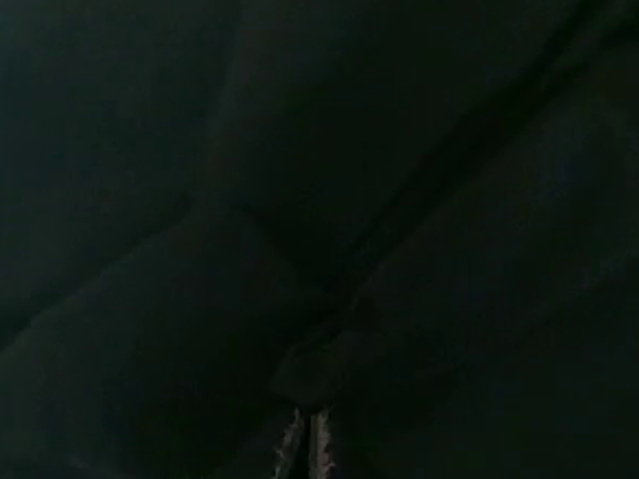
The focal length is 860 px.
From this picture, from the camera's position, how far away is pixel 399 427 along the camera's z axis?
218 mm

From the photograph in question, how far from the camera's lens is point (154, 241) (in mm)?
207

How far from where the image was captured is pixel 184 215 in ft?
0.676

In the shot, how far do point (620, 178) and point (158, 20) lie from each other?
0.362 feet

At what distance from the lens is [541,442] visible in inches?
8.66

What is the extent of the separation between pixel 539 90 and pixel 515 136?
1.1 cm

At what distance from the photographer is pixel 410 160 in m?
0.197

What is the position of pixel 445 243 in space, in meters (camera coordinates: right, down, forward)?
(0.029, 0.001, 0.200)

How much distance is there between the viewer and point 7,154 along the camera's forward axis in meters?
0.209

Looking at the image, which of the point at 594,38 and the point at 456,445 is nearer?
the point at 594,38

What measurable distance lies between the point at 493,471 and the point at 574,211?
0.239ft

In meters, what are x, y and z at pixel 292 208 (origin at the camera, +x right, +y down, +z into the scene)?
(-0.006, -0.007, 0.201)

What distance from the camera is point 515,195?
196 mm

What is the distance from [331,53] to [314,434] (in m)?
0.098

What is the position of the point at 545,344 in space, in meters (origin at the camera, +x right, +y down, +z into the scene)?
(0.057, 0.026, 0.213)

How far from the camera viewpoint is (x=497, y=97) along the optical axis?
0.634 feet

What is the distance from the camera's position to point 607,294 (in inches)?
8.15

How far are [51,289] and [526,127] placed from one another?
0.395ft
